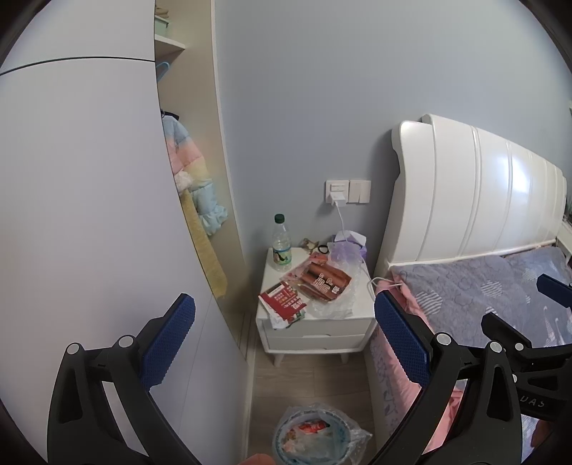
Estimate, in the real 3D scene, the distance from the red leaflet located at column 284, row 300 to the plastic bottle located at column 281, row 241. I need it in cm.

19.7cm

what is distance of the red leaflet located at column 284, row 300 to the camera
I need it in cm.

67.9cm

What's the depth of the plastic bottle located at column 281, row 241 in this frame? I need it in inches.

28.8in

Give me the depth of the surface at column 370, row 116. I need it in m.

0.616m

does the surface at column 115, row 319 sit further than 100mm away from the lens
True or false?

true

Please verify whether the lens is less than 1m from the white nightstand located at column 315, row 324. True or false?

true

